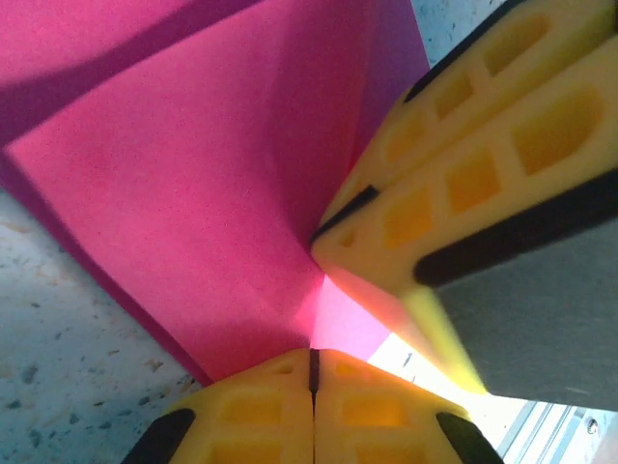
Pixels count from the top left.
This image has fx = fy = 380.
| the spot at <403, 159> → the paper sheet located at <193, 193> length | 0.04 m |
| the spot at <121, 204> distance from viewpoint | 0.06 m |
| distance from camera to the paper sheet located at <193, 193> | 0.07 m |
| d(the spot at <240, 46>, the spot at <517, 425>) | 0.21 m |
| Distance (the spot at <314, 147>, the spot at <116, 374>) | 0.06 m |
